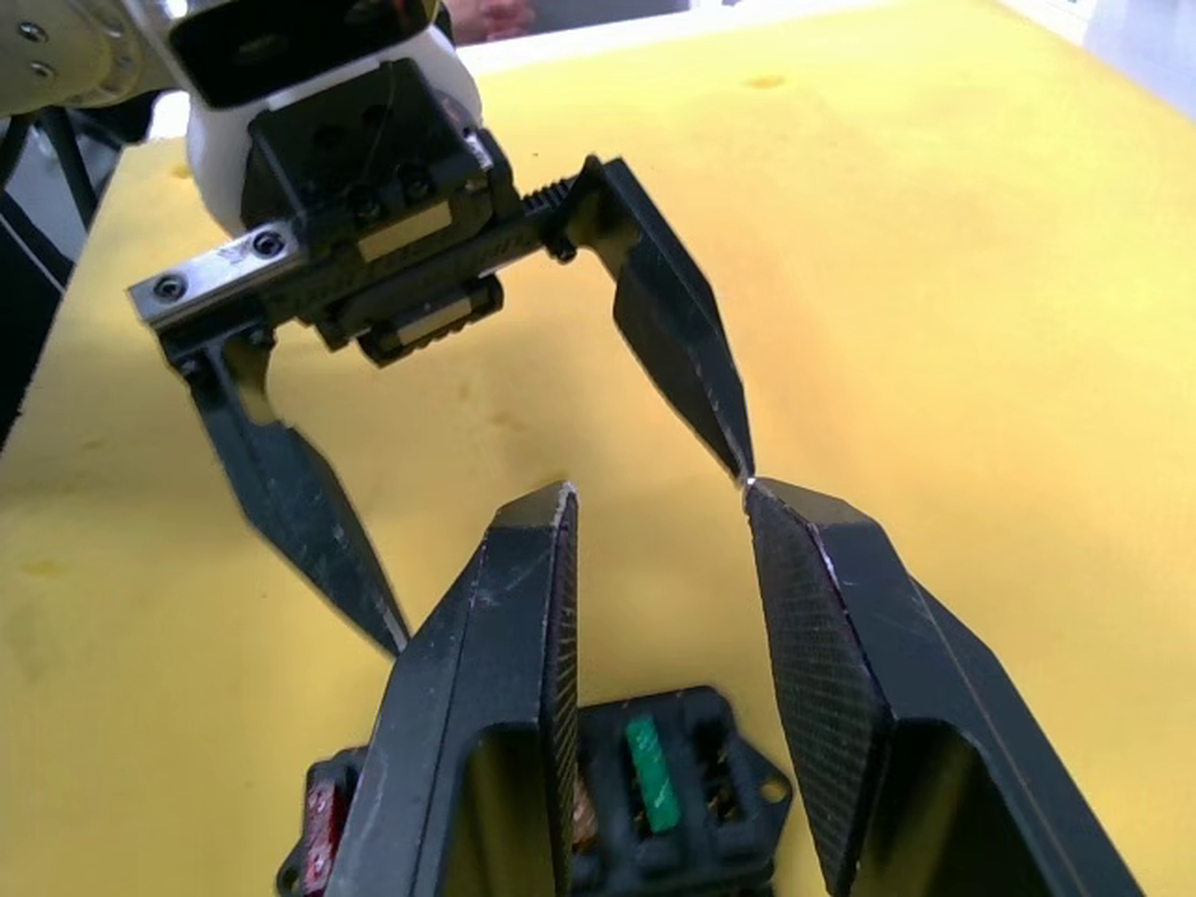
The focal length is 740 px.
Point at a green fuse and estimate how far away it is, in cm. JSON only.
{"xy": [662, 804], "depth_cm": 14.4}
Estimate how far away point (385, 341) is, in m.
0.168
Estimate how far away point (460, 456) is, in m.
0.228
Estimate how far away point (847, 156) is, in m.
0.338
